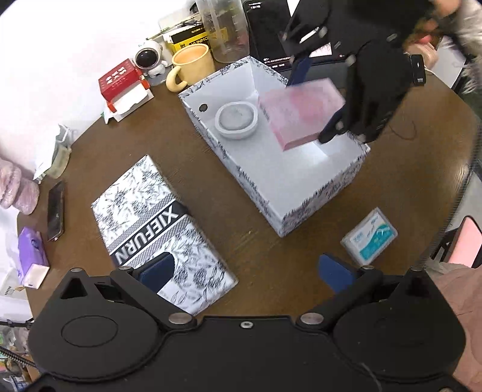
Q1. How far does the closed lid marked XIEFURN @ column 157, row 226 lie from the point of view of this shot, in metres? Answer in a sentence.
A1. Along the camera's viewing axis, the closed lid marked XIEFURN @ column 157, row 226 is 0.331 m out.

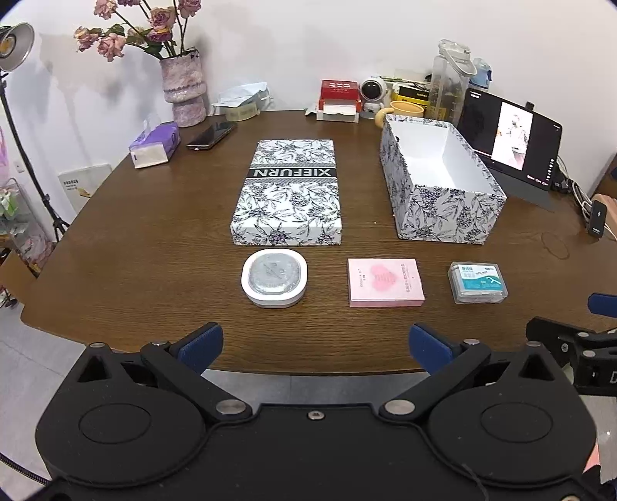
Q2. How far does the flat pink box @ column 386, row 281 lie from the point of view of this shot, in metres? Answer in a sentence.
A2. Along the camera's viewing axis, the flat pink box @ column 386, row 281 is 0.354 m out.

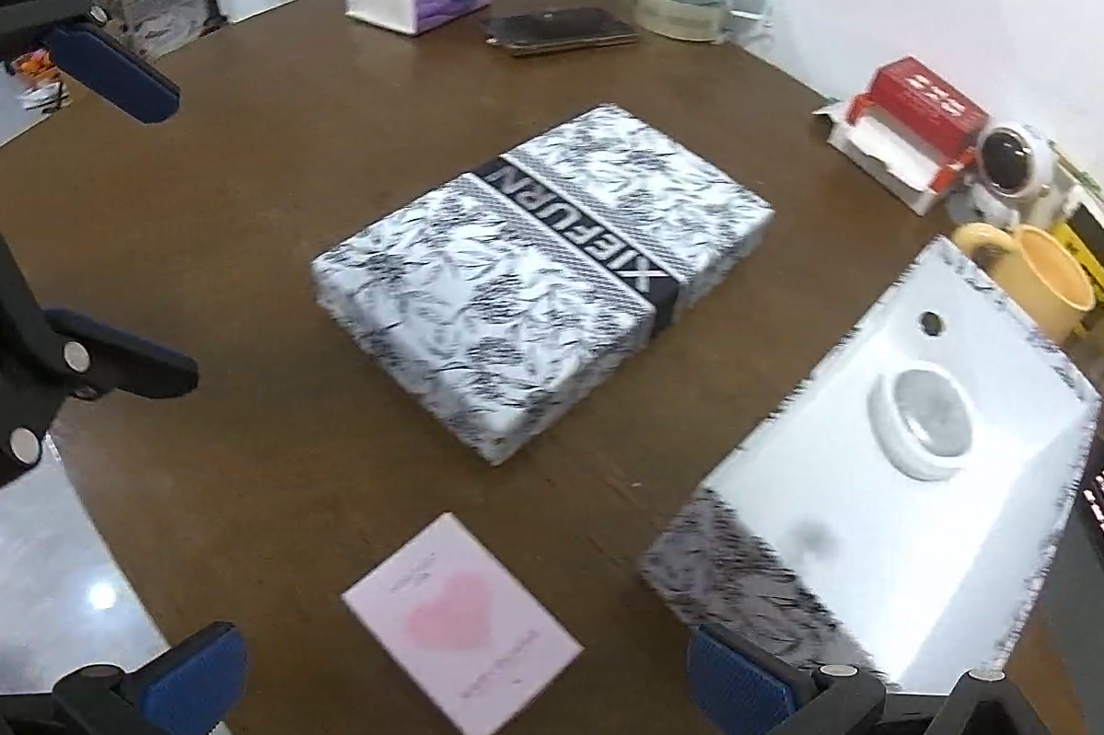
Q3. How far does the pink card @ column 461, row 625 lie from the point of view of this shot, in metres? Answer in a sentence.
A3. Along the camera's viewing axis, the pink card @ column 461, row 625 is 0.307 m out.

